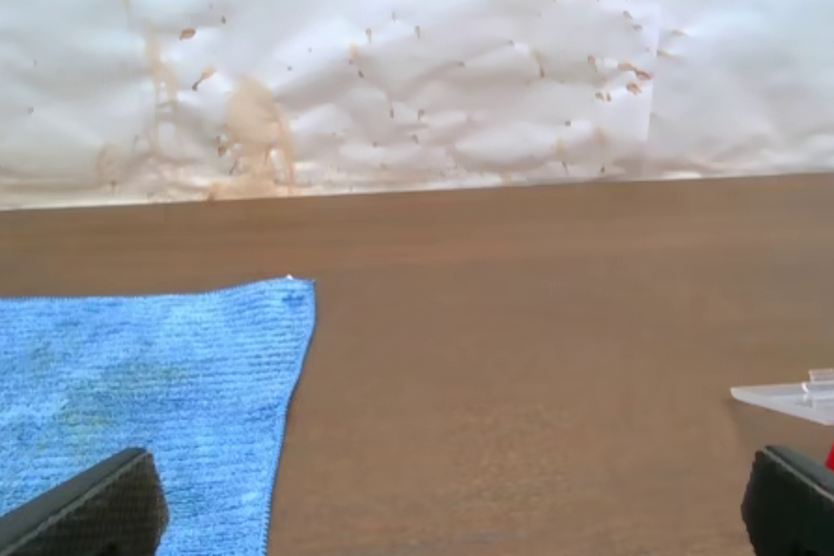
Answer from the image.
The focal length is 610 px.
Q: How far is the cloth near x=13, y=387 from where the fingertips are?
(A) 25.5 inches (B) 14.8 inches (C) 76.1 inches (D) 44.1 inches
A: B
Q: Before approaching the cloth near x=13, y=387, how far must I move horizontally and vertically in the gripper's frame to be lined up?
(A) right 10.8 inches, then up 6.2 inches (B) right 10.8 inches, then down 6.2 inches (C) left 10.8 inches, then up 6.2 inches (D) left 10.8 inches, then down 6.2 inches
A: D
